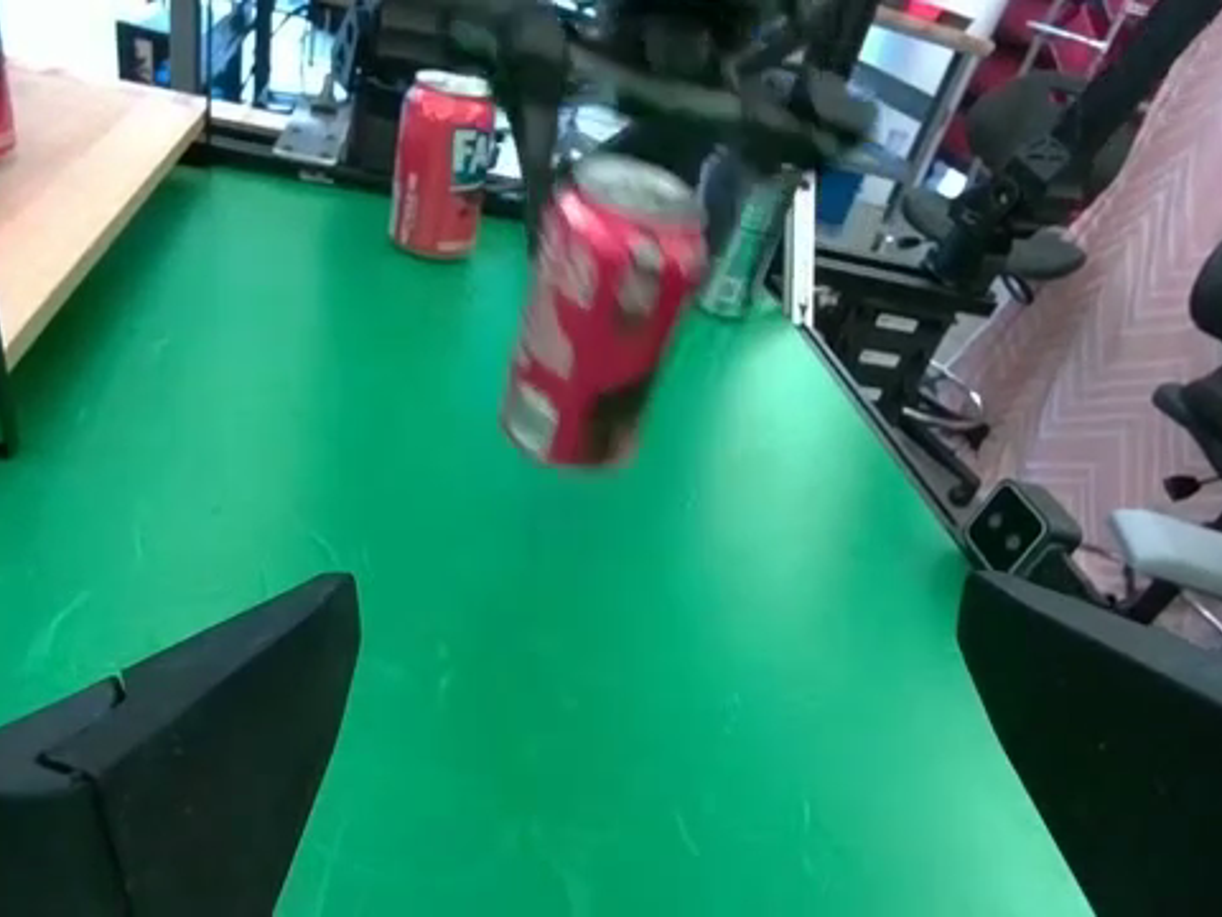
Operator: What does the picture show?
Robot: A red can is held by a dark gripper above a green tabletop, with another red can standing behind it and black gripper fingers in the foreground.
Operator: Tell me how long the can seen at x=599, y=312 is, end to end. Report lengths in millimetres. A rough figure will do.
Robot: Roughly 132 mm at its longest.
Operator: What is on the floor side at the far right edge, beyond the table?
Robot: Part of an office chair
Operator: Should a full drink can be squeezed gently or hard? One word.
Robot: Gently
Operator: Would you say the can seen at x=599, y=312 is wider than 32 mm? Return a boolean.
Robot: True
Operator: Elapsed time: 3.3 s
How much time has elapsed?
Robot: 3.3 seconds
